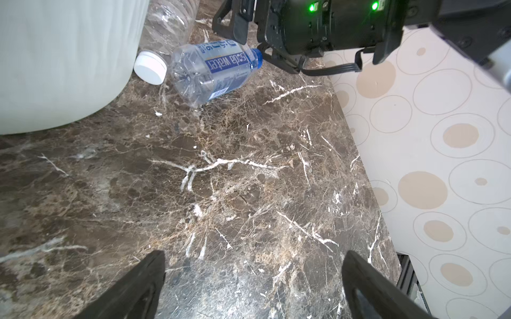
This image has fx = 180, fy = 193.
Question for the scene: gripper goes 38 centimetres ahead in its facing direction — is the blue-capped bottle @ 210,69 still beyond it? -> no
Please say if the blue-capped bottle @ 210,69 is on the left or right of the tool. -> Should be left.
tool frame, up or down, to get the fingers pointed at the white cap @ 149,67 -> For pointing at the white cap @ 149,67, the required vertical shift in the gripper's own frame is up.
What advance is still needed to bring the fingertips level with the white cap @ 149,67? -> 168 millimetres in the pointing direction.
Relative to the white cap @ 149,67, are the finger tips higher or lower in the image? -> In the image, the finger tips appear lower than the white cap @ 149,67.
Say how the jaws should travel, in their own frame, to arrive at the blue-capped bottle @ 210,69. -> Move the gripper 50 millimetres left, 82 millimetres up and 180 millimetres forward.
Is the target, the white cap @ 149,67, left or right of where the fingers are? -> Left, as far as I can tell.
